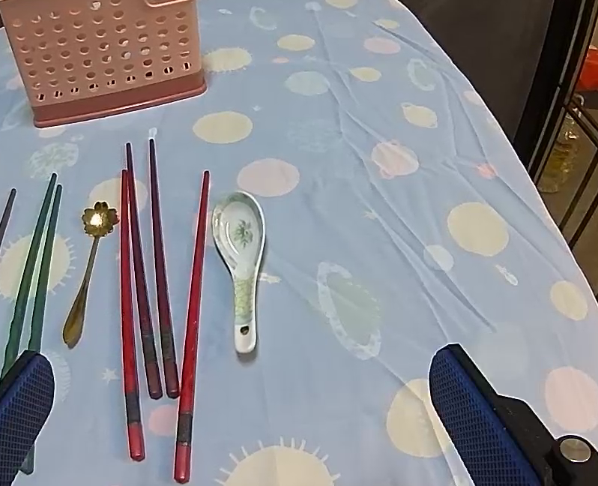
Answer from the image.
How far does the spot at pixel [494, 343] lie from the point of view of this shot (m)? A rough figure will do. about 0.28 meters
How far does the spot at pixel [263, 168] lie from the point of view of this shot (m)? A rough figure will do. about 0.38 meters
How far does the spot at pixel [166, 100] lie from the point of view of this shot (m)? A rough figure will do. about 0.44 meters
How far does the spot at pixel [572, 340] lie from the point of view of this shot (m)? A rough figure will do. about 0.28 meters
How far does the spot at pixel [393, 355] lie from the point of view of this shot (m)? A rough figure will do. about 0.27 meters
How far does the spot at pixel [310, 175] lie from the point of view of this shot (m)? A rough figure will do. about 0.37 meters
